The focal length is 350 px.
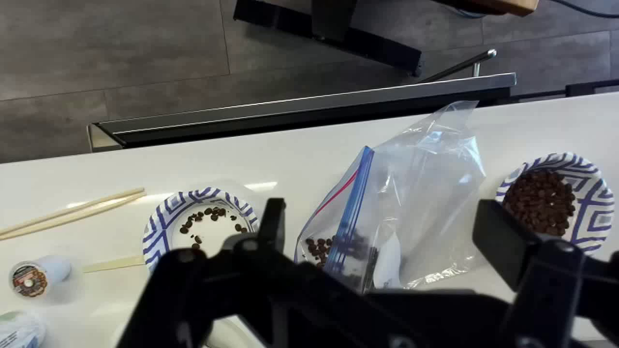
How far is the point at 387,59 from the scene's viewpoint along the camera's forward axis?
124.2 centimetres

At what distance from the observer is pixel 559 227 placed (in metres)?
0.44

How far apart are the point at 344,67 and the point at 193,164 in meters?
0.97

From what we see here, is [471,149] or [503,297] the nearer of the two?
[471,149]

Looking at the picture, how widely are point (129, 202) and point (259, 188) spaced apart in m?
0.17

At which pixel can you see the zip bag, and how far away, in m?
[425, 198], 0.458 m

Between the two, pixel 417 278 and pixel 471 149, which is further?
pixel 417 278

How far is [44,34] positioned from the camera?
1.29m

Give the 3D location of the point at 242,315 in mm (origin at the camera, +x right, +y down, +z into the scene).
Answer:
(-23, 46, 116)

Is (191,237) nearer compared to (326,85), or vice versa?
(191,237)

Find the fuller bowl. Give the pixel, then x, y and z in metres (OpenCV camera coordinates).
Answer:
[591, 210], at (0.332, 0.042, 0.423)

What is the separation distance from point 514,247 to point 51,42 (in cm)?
163.8

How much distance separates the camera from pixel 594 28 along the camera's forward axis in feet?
4.26

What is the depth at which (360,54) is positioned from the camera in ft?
4.07

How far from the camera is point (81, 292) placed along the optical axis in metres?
0.47

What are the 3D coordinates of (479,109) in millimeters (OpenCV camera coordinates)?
(209, -82, 442)

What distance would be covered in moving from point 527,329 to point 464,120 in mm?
406

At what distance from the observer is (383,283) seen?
38.4cm

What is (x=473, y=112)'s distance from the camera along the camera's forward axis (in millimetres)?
443
